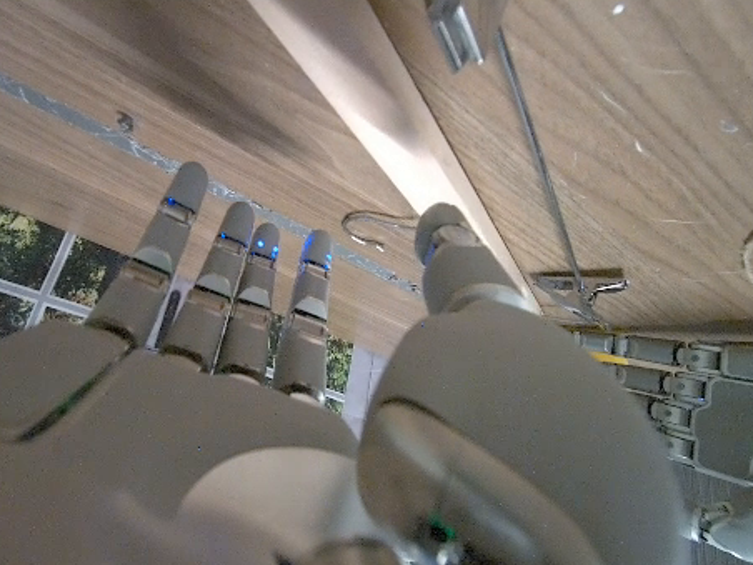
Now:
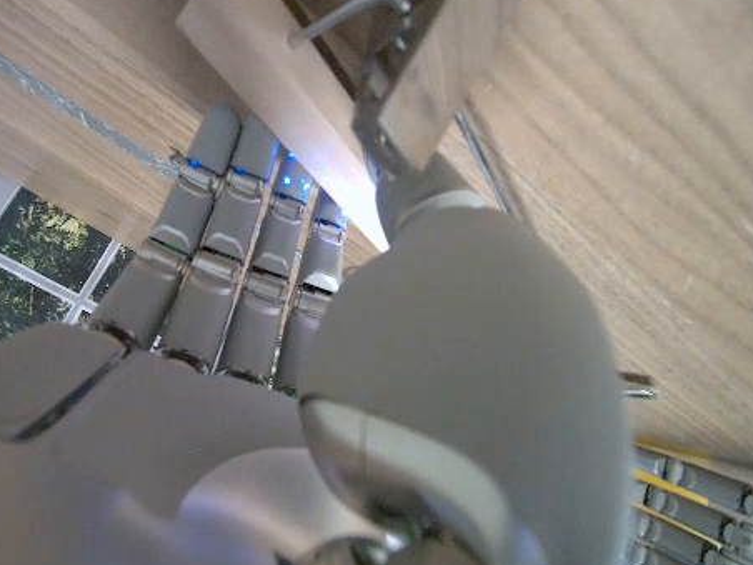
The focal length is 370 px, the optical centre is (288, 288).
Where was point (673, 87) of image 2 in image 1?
out of view
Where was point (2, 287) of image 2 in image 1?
out of view
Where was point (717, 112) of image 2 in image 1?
out of view
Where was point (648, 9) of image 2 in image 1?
out of view
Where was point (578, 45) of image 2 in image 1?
out of view
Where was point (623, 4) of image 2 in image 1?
out of view
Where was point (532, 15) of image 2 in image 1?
out of view
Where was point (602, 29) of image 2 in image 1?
out of view
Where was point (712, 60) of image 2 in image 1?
out of view
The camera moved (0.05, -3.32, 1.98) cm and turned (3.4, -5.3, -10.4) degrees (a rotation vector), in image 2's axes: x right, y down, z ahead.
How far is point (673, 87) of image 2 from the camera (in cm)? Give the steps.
Same point in image 1: out of view, so can't triangulate
Estimated depth ≈ 7.2 cm
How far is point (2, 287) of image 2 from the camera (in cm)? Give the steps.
Same point in image 1: out of view, so can't triangulate
Estimated depth ≈ 41.5 cm
